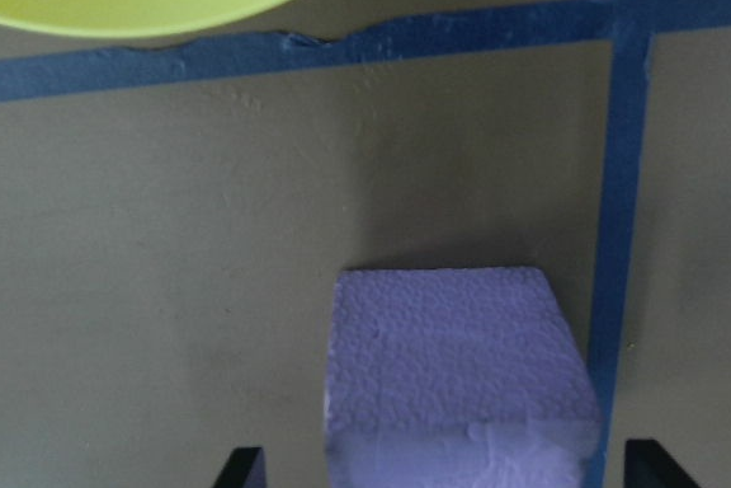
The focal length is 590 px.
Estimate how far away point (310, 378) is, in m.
0.191
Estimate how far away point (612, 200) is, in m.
0.164
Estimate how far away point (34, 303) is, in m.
0.174
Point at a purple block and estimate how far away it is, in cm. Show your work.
Location: (462, 414)
Edges: (326, 405), (595, 405)
Size in pixels = 595 − 326 = 269 px
True size ≈ 5.8 cm
Distance = focal length × true size / size in pixels = 590 × 5.8 / 269 = 12.7 cm
